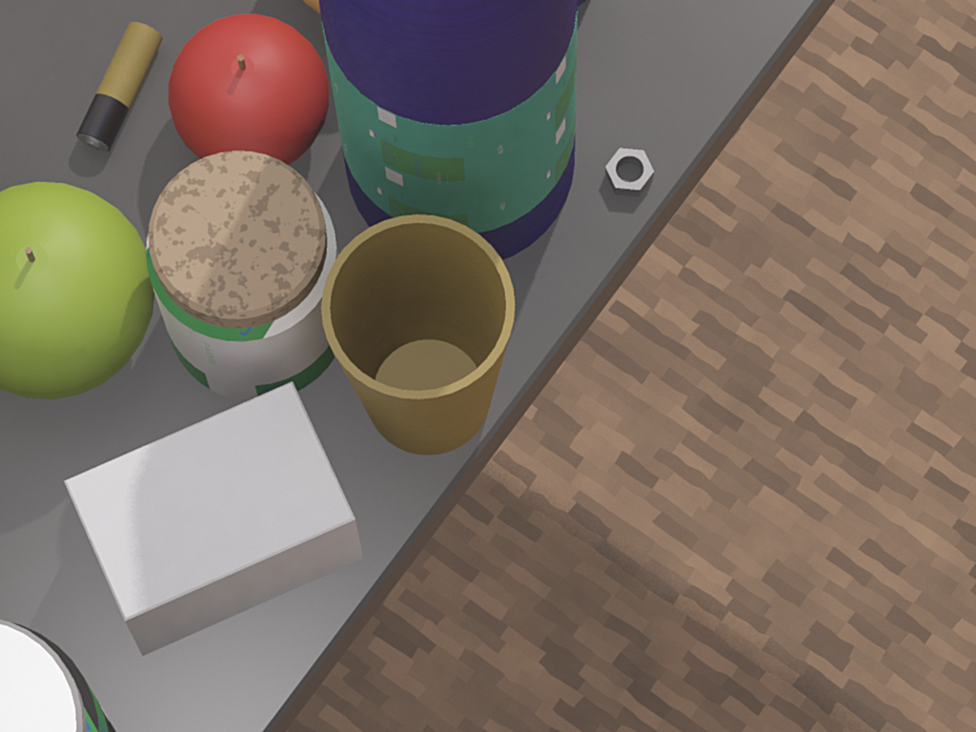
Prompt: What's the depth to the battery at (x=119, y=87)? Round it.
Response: 141 centimetres

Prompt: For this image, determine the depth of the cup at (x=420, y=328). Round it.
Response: 138 centimetres

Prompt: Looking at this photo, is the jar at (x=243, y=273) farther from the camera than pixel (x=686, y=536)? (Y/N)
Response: N

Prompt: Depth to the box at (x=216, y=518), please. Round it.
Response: 131 centimetres

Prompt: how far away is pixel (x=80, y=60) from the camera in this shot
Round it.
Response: 143 centimetres

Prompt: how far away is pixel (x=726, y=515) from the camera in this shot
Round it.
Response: 218 centimetres

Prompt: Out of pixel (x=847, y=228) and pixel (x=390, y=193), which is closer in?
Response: pixel (x=390, y=193)

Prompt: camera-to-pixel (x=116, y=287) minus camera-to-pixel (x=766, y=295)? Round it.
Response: -89 centimetres

